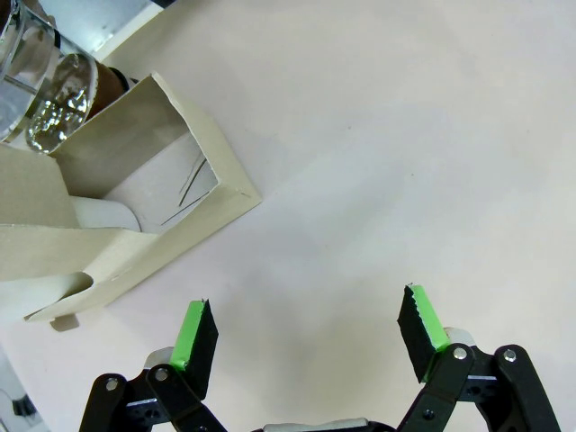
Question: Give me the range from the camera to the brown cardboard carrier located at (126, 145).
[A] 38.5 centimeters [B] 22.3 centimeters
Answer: [B]

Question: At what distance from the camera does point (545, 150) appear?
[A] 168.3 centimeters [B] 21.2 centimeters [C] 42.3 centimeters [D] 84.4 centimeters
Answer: [B]

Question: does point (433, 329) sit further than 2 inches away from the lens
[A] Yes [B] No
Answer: [A]

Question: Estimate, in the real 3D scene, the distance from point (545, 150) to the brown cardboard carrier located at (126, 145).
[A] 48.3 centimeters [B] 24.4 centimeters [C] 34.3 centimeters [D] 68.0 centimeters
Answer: [C]

